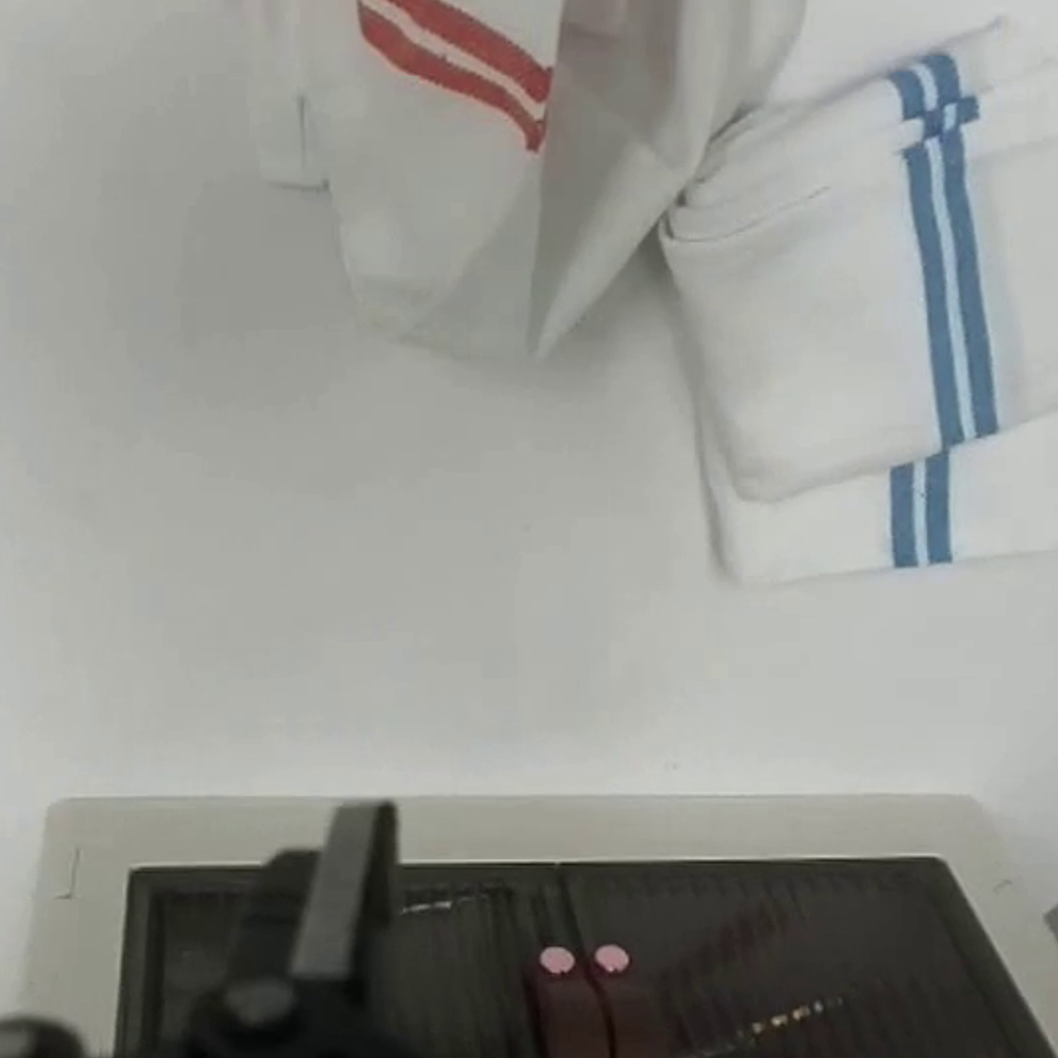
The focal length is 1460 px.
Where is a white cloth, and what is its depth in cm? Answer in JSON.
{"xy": [898, 241], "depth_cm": 52.7}
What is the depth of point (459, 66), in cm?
40.3
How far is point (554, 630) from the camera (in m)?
0.66
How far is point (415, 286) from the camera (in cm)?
46.7
